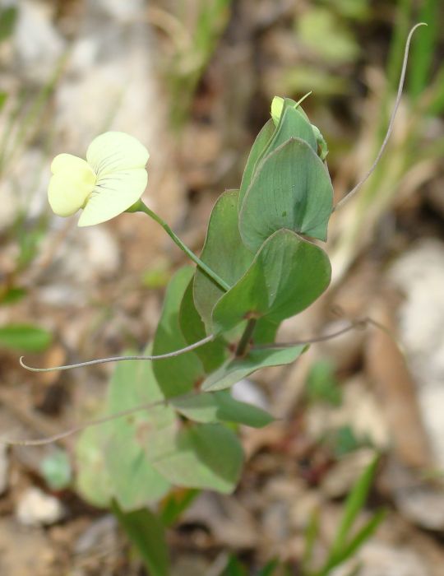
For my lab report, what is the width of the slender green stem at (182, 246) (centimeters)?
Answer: Maybe 0.1 cm.
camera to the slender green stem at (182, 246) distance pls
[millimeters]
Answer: Approximately 157 mm.
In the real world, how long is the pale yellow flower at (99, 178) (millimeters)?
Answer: close to 17 mm
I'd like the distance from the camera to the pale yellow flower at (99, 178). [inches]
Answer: About 6.2 in.
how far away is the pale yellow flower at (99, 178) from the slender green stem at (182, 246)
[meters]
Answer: I get 0.016 m.
